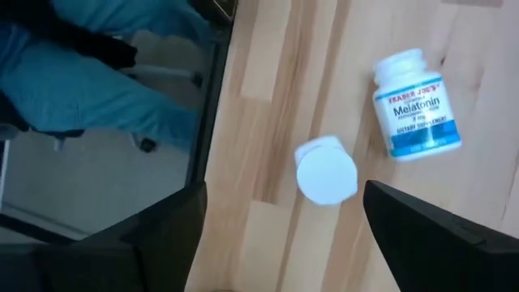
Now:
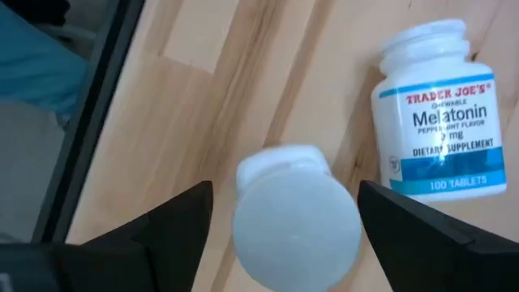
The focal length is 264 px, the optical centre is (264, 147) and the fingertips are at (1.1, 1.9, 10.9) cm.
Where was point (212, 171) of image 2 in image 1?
[279, 159]
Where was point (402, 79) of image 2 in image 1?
[386, 88]
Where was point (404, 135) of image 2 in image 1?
[390, 122]
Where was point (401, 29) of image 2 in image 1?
[385, 56]
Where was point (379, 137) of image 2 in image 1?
[381, 124]
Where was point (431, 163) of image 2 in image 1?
[409, 136]
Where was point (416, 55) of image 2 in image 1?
[393, 73]
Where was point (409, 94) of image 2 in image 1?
[390, 97]
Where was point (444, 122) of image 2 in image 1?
[413, 110]
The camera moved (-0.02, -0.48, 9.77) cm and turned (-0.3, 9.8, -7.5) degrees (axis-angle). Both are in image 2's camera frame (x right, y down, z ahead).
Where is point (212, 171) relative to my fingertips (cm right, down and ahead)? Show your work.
Same point in image 1: (279, 159)
Lens distortion: small
Corrected for the turn = (279, 159) rotated by (0.3, -9.8, 7.5) degrees = (232, 157)
Disparity in x = 232 − 212 = 20 px
Pixels from centre = 232 − 264 = -32 px
Depth = (focal length × move right − pixels from centre × move ahead) ÷ disparity = (264 × (-0.02) − (-32) × 9.77) ÷ 20 = (-5.28 − (-312.64)) ÷ 20 = 307.36 ÷ 20 = 15.4 cm
Right of the camera = (x − centre x) × depth ÷ focal length = (212 − 264) × 15.4 ÷ 264 = -3.0 cm
Down from the camera = (y − centre y) × depth ÷ focal length = (171 − 147) × 15.4 ÷ 264 = 1.4 cm
From the fingertips = (right, down, depth) − fingertips = (-3.0, 1.4, 15.4) − (1.1, 1.9, 10.9) = (-4.1, -0.5, 4.5) cm
Between the fingers? no
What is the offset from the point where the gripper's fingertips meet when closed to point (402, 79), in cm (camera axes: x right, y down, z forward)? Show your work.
Same point in image 1: (386, 88)
Lens distortion: small
Corrected for the turn = (386, 88) rotated by (0.3, -9.8, 7.5) degrees = (341, 103)
Disparity in x = 341 − 402 = -61 px
Pixels from centre = 341 − 264 = 77 px
Depth = (focal length × move right − pixels from centre × move ahead) ÷ disparity = (264 × (-0.02) − 77 × 9.77) ÷ (-61) = (-5.28 − 752.29) ÷ (-61) = -757.57 ÷ (-61) = 12.4 cm
Right of the camera = (x − centre x) × depth ÷ focal length = (402 − 264) × 12.4 ÷ 264 = 6.5 cm
Down from the camera = (y − centre y) × depth ÷ focal length = (79 − 147) × 12.4 ÷ 264 = -3.2 cm
From the fingertips = (right, down, depth) − fingertips = (6.5, -3.2, 12.4) − (1.1, 1.9, 10.9) = (5.4, -5.1, 1.5) cm
Between the fingers? no
